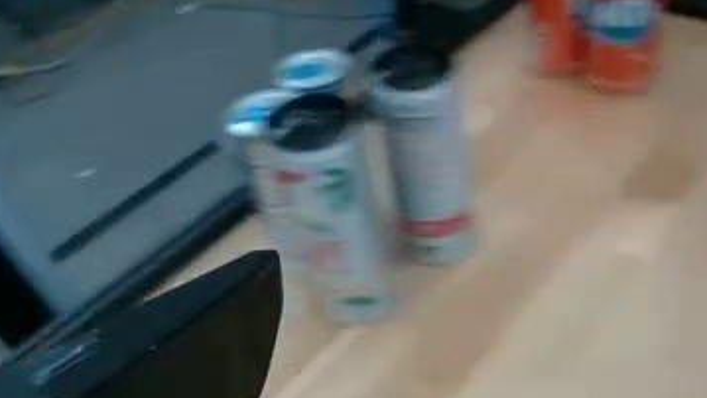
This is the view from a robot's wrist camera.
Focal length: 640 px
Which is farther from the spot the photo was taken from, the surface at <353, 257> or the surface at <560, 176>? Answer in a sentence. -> The more distant is the surface at <560, 176>.
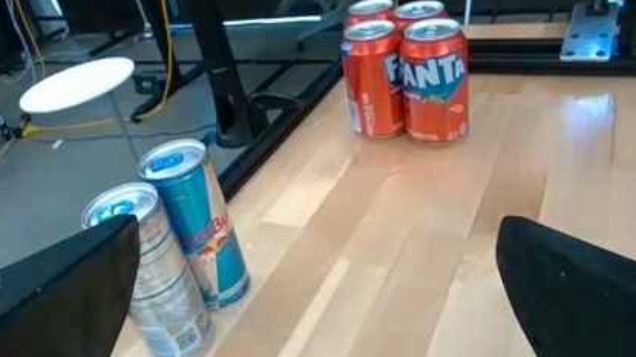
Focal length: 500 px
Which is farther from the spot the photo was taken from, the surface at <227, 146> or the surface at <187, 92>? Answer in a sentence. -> The more distant is the surface at <187, 92>.
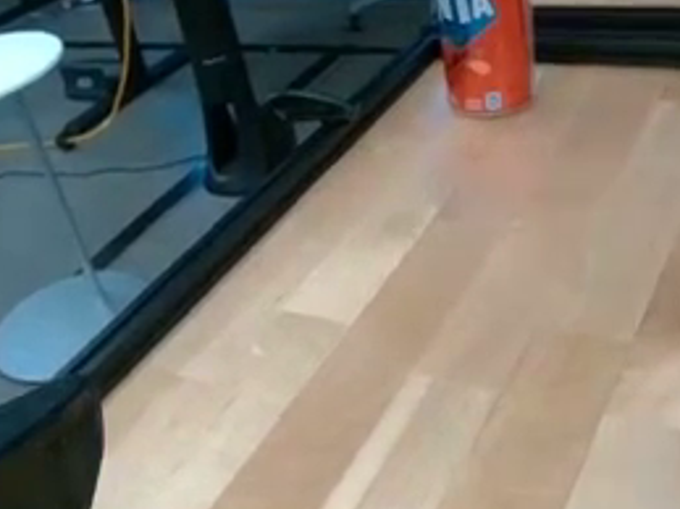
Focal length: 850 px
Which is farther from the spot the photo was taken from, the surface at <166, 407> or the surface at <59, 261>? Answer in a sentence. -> The more distant is the surface at <59, 261>.
